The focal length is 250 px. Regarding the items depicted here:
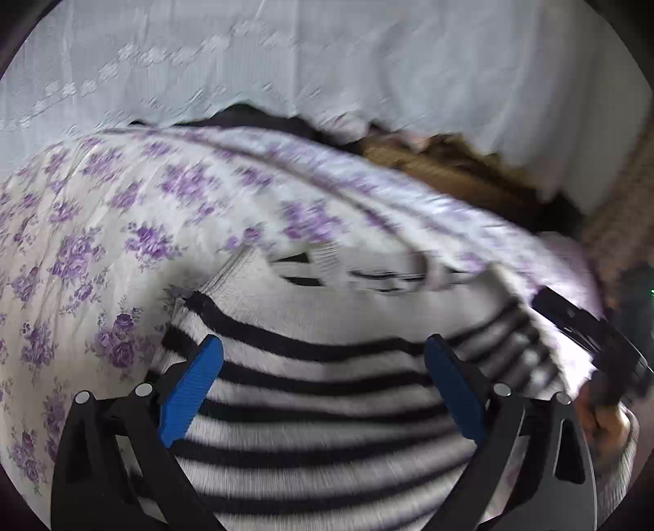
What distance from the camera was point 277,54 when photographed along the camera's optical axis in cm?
31.8

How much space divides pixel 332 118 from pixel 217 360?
46.6 centimetres

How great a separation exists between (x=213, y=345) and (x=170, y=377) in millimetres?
27

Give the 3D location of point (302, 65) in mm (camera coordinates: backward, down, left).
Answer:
(-341, -363, 38)

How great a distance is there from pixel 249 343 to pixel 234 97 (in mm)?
435

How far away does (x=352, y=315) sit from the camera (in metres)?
0.203

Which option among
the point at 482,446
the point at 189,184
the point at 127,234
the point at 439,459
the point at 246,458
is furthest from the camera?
the point at 189,184

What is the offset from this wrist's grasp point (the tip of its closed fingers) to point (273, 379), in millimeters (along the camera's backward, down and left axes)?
(-25, 39, 33)

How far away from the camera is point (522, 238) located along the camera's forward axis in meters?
0.381

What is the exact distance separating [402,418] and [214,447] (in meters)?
0.126

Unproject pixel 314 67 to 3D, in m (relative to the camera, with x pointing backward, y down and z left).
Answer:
(-0.345, -0.360, 0.015)

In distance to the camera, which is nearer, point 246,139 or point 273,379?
point 273,379

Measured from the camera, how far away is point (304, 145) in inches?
13.43

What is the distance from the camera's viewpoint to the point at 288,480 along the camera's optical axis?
10.9cm

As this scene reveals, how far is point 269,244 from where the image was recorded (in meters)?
0.244

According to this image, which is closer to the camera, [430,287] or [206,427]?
[206,427]

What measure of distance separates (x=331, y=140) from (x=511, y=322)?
1.470ft

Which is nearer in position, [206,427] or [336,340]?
[206,427]

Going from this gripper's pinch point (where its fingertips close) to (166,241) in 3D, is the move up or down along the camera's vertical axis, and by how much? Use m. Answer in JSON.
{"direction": "up", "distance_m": 0.061}

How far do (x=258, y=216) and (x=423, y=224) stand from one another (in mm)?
205

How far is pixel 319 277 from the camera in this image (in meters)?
0.226

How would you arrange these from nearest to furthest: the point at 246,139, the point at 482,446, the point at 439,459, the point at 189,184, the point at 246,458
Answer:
the point at 482,446 < the point at 246,458 < the point at 439,459 < the point at 189,184 < the point at 246,139

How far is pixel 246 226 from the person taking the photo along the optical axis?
0.824 feet

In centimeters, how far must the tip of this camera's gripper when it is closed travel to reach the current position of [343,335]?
6.2

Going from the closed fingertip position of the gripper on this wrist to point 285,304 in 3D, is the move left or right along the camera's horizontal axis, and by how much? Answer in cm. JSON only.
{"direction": "left", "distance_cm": 2.8}

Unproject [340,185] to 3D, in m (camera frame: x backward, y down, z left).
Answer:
(-0.301, -0.104, -0.021)

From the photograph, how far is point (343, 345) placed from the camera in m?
0.182
